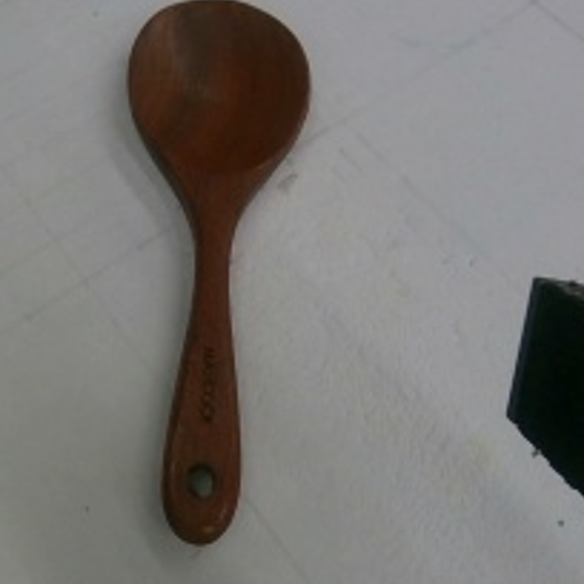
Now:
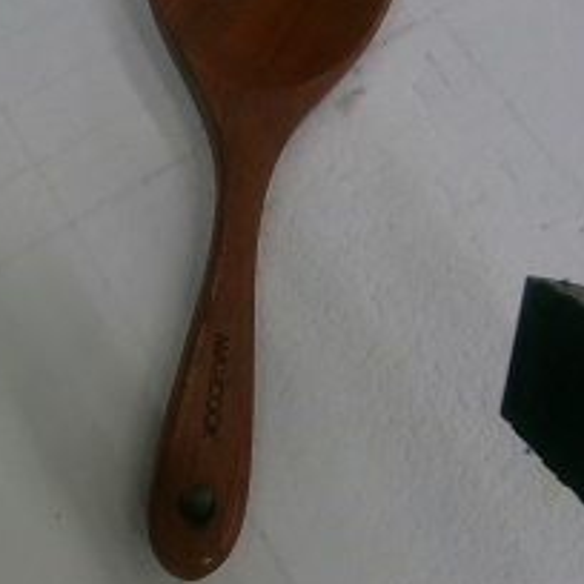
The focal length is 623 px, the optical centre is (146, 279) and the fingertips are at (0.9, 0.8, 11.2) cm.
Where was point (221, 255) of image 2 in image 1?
[202, 291]
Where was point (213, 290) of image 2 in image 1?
[198, 318]
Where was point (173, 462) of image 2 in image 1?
[178, 445]
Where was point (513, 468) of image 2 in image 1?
[450, 442]
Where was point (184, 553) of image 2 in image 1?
[194, 521]
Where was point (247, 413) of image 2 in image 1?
[234, 407]
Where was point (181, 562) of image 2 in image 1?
[192, 529]
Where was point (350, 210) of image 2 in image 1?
[297, 258]
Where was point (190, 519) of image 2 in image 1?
[196, 491]
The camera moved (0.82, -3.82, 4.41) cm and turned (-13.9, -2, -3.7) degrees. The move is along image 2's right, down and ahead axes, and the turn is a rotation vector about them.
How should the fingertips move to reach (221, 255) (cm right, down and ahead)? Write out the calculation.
Same point in image 1: (202, 291)
Lens distortion: small
With the camera's turn undone = (202, 291) rotated by (13.9, 2, 3.7) degrees = (230, 142)
Disparity in y = 142 - 255 = -113 px
Pixels from centre = 142 - 279 = -137 px
Depth = (focal length * move down - pixels from centre * move ahead) / disparity = (623 * (-3.82) - (-137) * 4.41) / (-113) = (-2379.86 - (-604.17)) / (-113) = -1775.69 / (-113) = 15.7 cm
Right of the camera = (x - centre x) * depth / focal length = (221 - 146) * 15.7 / 623 = 1.9 cm
Down from the camera = (y - centre y) * depth / focal length = (255 - 279) * 15.7 / 623 = -0.6 cm
Offset = (right, down, depth) - fingertips = (1.9, -0.6, 15.7) - (0.9, 0.8, 11.2) = (1.0, -1.4, 4.5) cm
Would closing now pinch that exact spot? no
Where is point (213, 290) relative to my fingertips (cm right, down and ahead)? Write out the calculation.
Same point in image 1: (198, 318)
Lens distortion: small
With the camera's turn undone = (198, 318) rotated by (13.9, 2, 3.7) degrees = (223, 170)
Disparity in y = 170 - 290 = -120 px
Pixels from centre = 170 - 279 = -109 px
Depth = (focal length * move down - pixels from centre * move ahead) / disparity = (623 * (-3.82) - (-109) * 4.41) / (-120) = (-2379.86 - (-480.69)) / (-120) = -1899.17 / (-120) = 15.8 cm
Right of the camera = (x - centre x) * depth / focal length = (213 - 146) * 15.8 / 623 = 1.7 cm
Down from the camera = (y - centre y) * depth / focal length = (290 - 279) * 15.8 / 623 = 0.3 cm
Offset = (right, down, depth) - fingertips = (1.7, 0.3, 15.8) - (0.9, 0.8, 11.2) = (0.8, -0.5, 4.6) cm
Would closing now pinch that exact spot? no
